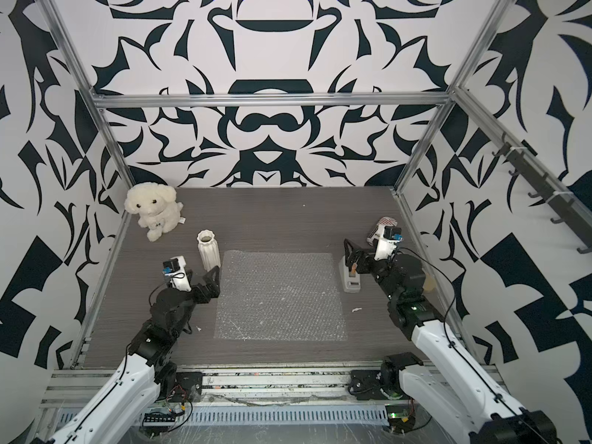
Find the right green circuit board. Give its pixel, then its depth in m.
(402, 416), 0.715 m
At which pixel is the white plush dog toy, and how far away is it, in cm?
(156, 207), 94.9 cm
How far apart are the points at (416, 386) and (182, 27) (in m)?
1.071
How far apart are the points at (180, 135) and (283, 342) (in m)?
0.814
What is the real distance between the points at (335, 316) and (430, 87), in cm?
81.2
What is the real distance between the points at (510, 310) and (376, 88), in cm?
75.2
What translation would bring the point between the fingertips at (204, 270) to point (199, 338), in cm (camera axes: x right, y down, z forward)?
-2.0, 21.2, 2.9
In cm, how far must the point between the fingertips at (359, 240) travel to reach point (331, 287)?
21.5
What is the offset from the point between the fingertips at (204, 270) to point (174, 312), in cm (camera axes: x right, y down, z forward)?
-2.7, 5.1, -20.8
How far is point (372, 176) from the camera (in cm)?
122.7
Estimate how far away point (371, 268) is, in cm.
71.4
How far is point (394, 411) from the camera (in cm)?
72.7
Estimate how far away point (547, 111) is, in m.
0.648
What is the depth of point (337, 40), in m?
0.818
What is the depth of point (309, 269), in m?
0.983
